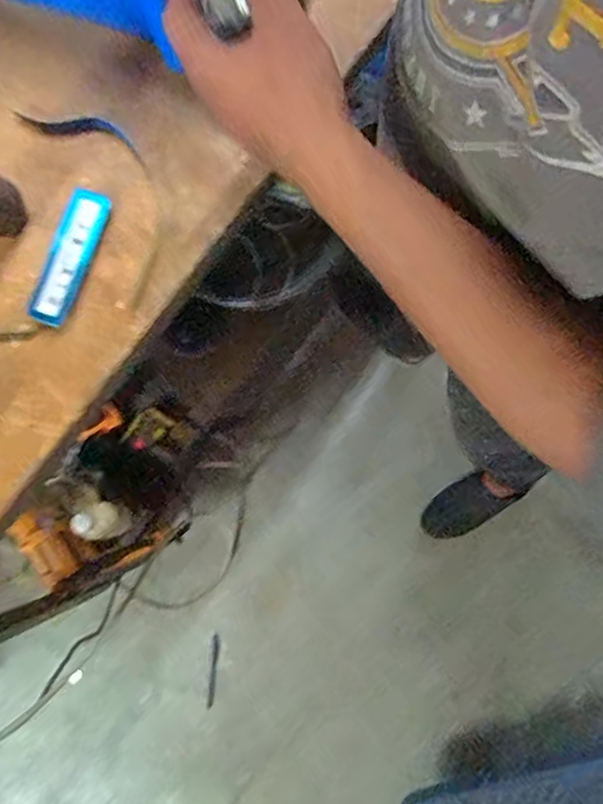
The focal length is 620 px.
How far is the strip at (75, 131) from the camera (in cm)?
56.0
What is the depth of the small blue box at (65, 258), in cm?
53.5
